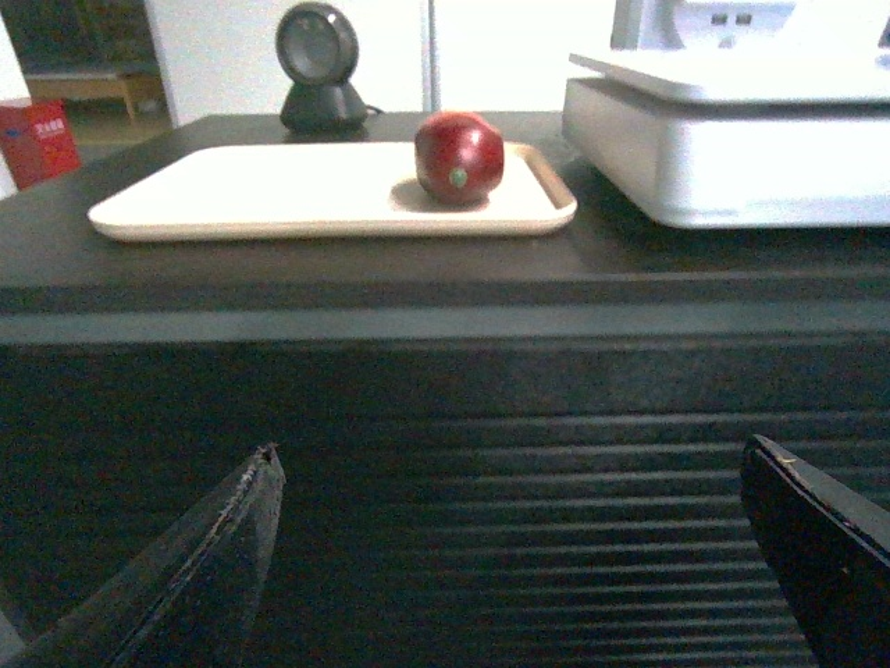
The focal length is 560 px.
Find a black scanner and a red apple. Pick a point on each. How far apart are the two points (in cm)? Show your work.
Black scanner: pixel (321, 67), depth ≈ 64.6 cm
Red apple: pixel (459, 156), depth ≈ 35.3 cm
Gap across the image ≈ 25.8 cm
Depth gap = 64.6 - 35.3 = 29.3 cm
Total distance = √(gap across the image² + depth gap²) = √(25.8² + 29.3²) = 39.0 cm
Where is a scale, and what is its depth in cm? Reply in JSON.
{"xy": [723, 155], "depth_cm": 28.1}
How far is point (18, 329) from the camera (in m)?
0.294
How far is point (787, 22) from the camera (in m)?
0.568
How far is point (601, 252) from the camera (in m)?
0.318
